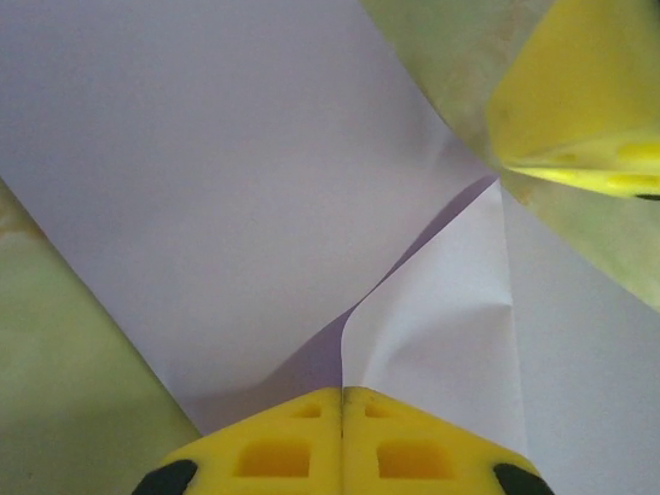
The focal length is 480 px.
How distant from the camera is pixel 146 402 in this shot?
0.087 metres

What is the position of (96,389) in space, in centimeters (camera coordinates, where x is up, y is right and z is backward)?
(-2.5, -4.2, -8.5)

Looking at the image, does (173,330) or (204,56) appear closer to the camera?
(173,330)

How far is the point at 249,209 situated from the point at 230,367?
0.034 metres

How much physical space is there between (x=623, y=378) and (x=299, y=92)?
0.115m

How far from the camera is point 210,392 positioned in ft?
0.300

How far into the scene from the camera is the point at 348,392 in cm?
8.8

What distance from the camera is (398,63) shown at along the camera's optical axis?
0.440 ft

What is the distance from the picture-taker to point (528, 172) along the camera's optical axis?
0.102 m

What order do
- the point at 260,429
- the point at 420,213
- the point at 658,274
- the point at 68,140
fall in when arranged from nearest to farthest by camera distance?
the point at 260,429 → the point at 68,140 → the point at 420,213 → the point at 658,274

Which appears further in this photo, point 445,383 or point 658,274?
point 658,274

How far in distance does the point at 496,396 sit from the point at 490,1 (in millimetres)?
129

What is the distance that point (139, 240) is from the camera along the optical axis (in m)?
0.095

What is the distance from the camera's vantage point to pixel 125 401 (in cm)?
8.6

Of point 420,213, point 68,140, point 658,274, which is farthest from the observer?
point 658,274

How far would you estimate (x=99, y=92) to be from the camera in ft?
0.333

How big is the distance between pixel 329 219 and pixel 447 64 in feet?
0.221

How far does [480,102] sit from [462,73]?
11mm

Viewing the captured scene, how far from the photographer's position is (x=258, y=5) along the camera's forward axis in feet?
0.404

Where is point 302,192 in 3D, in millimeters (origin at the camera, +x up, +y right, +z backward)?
(13, -6, -111)

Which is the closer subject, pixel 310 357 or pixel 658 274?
pixel 310 357

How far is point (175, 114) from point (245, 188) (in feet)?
0.076

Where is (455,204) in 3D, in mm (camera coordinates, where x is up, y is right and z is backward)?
(11, 33, -126)
